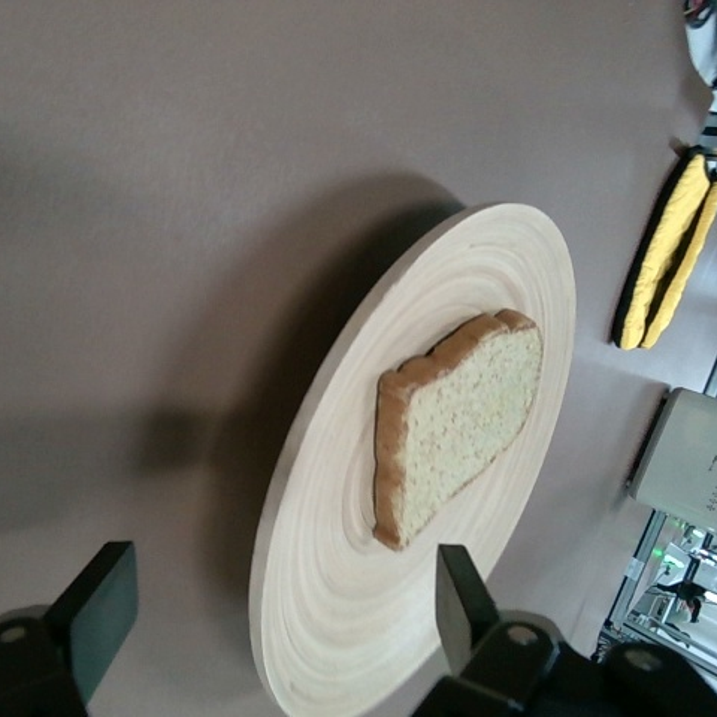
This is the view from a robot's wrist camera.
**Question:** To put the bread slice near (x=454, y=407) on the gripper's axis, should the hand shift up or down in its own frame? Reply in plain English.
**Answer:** The gripper should go up.

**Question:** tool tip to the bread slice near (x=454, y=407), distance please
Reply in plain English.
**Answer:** Around 189 mm, I'd say.

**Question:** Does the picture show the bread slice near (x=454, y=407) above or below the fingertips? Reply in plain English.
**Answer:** In the picture, the bread slice near (x=454, y=407) is above the fingertips.

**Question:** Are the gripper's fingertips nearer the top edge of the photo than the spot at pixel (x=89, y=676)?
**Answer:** Yes.

